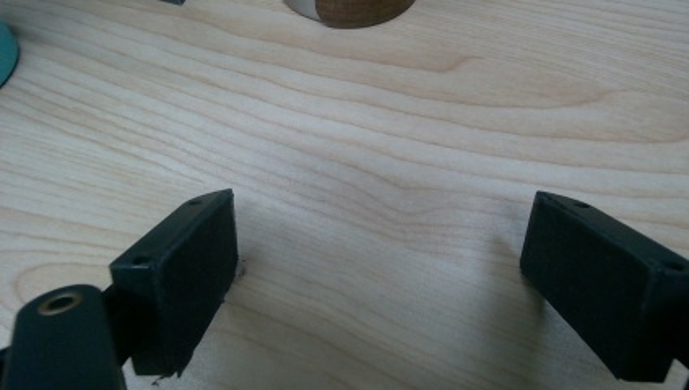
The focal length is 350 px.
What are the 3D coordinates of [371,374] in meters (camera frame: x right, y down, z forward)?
(0.007, 0.046, 0.090)

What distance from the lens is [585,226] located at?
7.0 cm

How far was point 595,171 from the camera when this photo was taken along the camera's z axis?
0.12 m

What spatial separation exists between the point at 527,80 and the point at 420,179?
2.45 inches

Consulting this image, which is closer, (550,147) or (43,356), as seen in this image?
(43,356)

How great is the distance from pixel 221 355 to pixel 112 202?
0.06 metres

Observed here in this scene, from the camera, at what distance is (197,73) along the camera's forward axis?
138mm

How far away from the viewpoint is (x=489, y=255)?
10.3 cm

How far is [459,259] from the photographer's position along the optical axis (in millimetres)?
103

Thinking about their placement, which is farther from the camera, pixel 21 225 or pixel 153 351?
pixel 21 225

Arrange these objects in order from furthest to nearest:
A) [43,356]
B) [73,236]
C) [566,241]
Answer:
[73,236], [566,241], [43,356]

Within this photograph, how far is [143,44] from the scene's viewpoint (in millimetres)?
146

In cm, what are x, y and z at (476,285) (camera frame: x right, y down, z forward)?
(3.8, 2.6, 10.0)

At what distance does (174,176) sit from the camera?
11.7cm

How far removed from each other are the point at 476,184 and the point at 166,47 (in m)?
0.13

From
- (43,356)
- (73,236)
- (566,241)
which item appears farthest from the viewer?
(73,236)

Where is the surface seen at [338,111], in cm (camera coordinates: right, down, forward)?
(-0.2, -3.0, 12.8)

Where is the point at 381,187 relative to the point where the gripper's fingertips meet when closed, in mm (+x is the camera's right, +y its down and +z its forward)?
(3, -9, 2)

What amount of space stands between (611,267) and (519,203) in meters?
0.05

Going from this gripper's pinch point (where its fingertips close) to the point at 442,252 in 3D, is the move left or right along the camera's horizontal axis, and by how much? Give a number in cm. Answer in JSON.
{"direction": "right", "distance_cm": 2.0}

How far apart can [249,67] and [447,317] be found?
0.12 metres

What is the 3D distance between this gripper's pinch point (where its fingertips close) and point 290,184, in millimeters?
28

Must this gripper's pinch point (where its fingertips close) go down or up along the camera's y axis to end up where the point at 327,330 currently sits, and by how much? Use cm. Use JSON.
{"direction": "down", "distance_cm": 3.0}

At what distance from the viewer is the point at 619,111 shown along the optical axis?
127mm

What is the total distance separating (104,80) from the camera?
137mm

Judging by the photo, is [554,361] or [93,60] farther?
[93,60]

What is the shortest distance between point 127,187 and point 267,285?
0.06 meters
